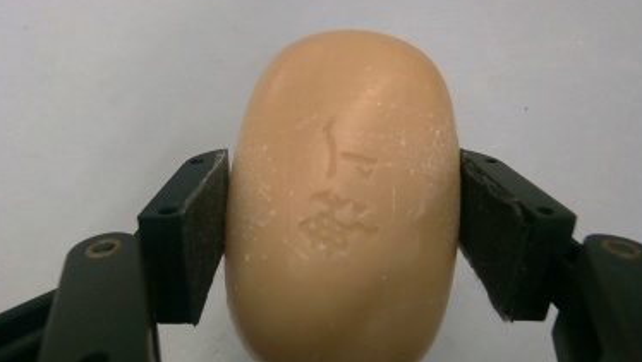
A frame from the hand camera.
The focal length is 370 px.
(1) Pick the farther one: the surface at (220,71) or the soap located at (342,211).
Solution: The surface at (220,71)
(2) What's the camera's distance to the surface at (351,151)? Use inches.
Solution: 3.4 inches
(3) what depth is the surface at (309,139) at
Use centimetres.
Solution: 8.9 centimetres
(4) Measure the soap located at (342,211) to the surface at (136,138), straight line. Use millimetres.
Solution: 130 millimetres
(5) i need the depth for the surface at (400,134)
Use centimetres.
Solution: 8.9 centimetres
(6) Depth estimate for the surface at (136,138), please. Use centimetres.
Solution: 17.3 centimetres
